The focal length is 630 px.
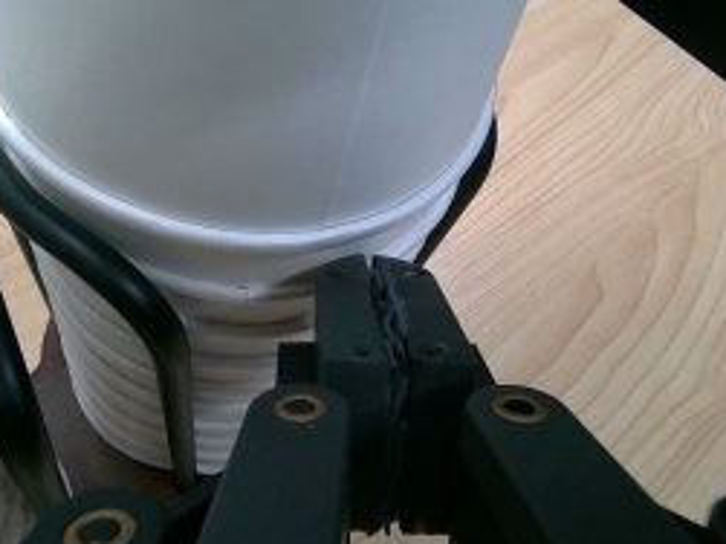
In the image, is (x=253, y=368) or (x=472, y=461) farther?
(x=253, y=368)

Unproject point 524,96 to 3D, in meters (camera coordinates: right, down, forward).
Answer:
(0.087, -0.095, 0.356)

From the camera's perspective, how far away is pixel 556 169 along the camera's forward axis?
1.080 feet

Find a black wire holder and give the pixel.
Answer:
(128, 302)

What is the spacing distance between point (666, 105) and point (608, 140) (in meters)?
0.061

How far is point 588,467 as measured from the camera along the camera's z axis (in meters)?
0.065

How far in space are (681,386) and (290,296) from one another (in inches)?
9.11

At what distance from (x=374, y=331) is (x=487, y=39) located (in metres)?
0.046

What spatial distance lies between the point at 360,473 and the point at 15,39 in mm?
69

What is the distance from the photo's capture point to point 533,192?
315 mm

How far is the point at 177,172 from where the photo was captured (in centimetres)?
7.8

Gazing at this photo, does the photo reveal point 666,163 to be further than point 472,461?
Yes

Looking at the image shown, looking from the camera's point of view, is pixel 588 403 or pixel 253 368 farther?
pixel 588 403

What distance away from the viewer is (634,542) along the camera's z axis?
0.180 feet

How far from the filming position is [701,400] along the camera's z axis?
0.894 ft

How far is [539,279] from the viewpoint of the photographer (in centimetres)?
28.6

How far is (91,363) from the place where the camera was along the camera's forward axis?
143 millimetres

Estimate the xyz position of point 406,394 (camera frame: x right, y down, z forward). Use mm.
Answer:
(6, 17, 85)
